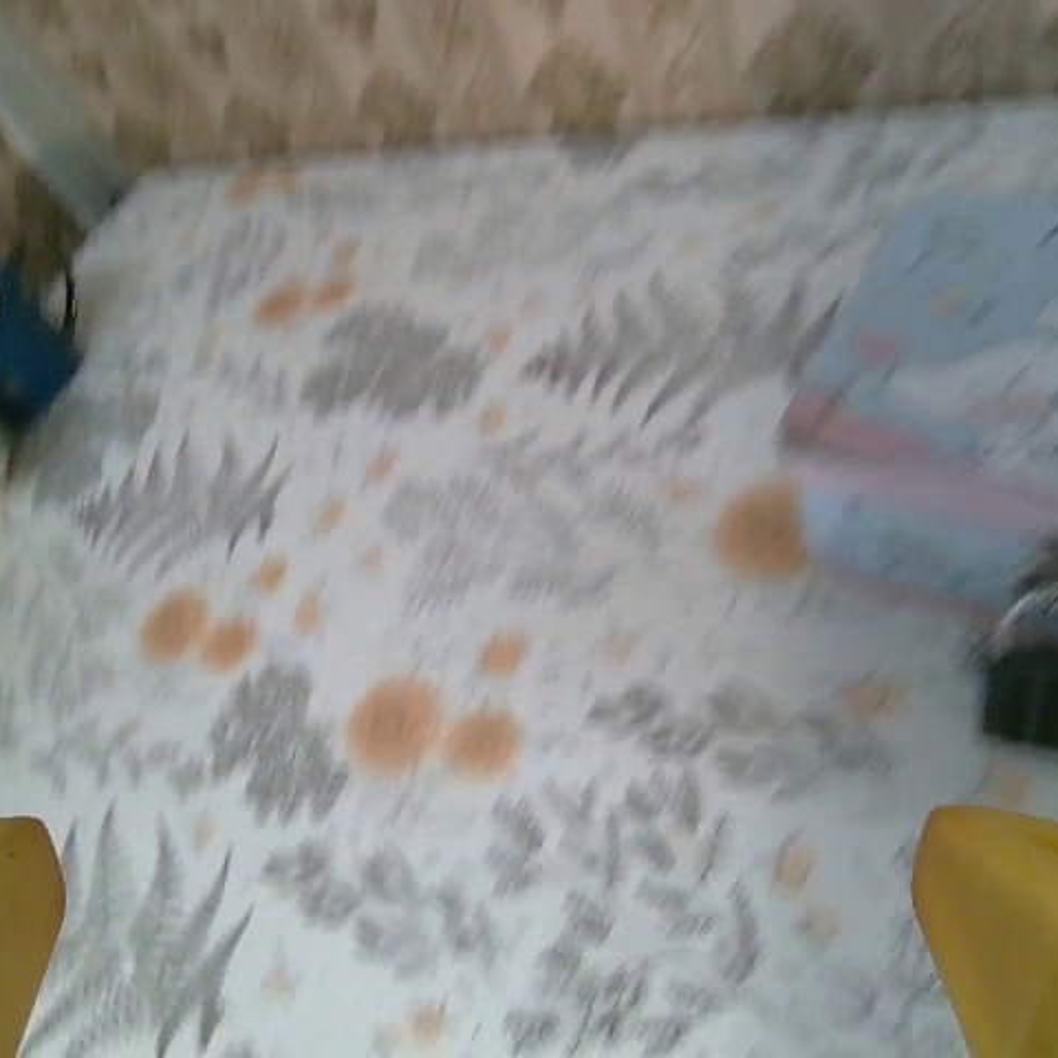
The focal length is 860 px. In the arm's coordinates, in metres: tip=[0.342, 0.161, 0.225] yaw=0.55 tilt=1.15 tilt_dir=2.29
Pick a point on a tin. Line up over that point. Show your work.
Tin: pixel (1001, 419)
Spot straight below the gripper: below the picture
Gap right in the picture ≈ 0.116 m
Gap up in the picture ≈ 0.148 m
Picture right, in the arm's axes = (cos(yaw), sin(yaw)) = (cos(0.55), sin(0.55)) = (0.853, 0.523)
Picture up, in the arm's axes = (-sin(yaw), cos(yaw)) = (-0.523, 0.853)
Move = gap right × picture right + gap up × picture up = 0.116 × (0.853, 0.523) + 0.148 × (-0.523, 0.853) = (0.022, 0.187) m
New position = tip + move = (0.342, 0.161) + (0.022, 0.187) = (0.364, 0.348) m
Length of the move = √(0.022² + 0.187²) = 0.188 m
Lined up before moving (within 0.02 m)? 0.188 ≥ 0.02, so no
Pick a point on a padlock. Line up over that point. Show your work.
Padlock: pixel (1045, 666)
Spot straight below the gripper: below the picture
Gap right in the picture ≈ 0.111 m
Gap up in the picture ≈ 0.094 m
Picture right, in the arm's axes = (cos(yaw), sin(yaw)) = (cos(0.55), sin(0.55)) = (0.853, 0.523)
Picture up, in the arm's axes = (-sin(yaw), cos(yaw)) = (-0.523, 0.853)
Move = gap right × picture right + gap up × picture up = 0.111 × (0.853, 0.523) + 0.094 × (-0.523, 0.853) = (0.046, 0.138) m
New position = tip + move = (0.342, 0.161) + (0.046, 0.138) = (0.388, 0.299) m
Length of the move = √(0.046² + 0.138²) = 0.145 m
Lined up before moving (within 0.02 m)? 0.145 ≥ 0.02, so no
